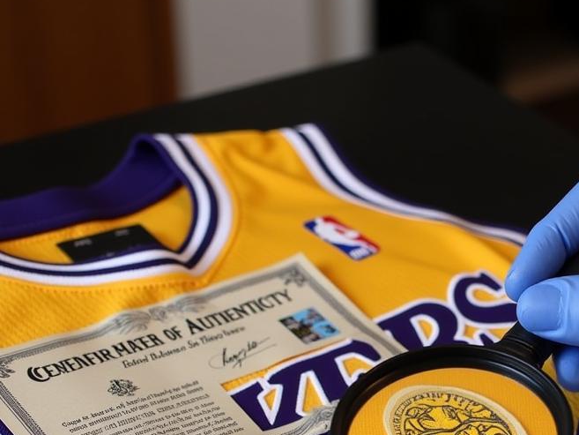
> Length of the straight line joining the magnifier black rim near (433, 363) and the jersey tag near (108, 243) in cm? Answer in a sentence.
The actual distance between the magnifier black rim near (433, 363) and the jersey tag near (108, 243) is close to 23.7 cm.
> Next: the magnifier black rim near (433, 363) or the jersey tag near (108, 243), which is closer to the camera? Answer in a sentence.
Looking at the magnifier black rim near (433, 363) and the jersey tag near (108, 243), what sits nearer the lens is the magnifier black rim.
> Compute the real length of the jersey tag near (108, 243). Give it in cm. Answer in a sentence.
The real-world length of the jersey tag near (108, 243) comes to approximately 5.1 cm.
